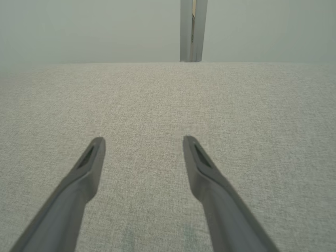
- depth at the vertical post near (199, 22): 0.621 meters
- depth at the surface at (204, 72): 0.360 meters
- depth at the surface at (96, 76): 0.361 meters
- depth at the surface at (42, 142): 0.226 meters
